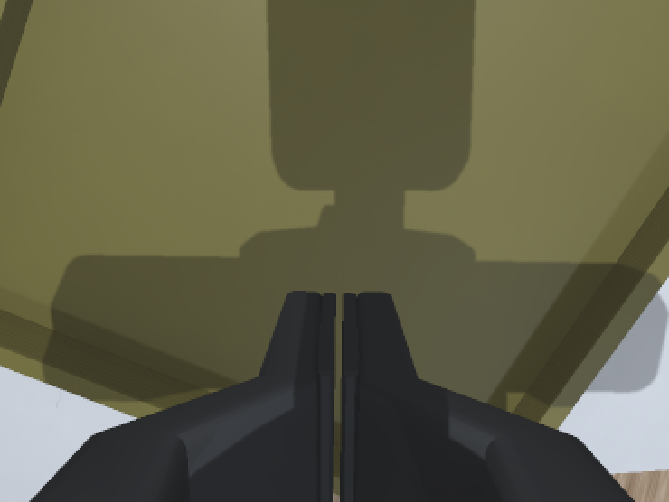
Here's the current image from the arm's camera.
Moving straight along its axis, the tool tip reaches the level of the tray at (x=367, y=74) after 138 millimetres.
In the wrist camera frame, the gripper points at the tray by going up.
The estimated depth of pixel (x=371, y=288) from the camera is 265 millimetres.
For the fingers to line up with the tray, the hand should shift 9 millimetres right.
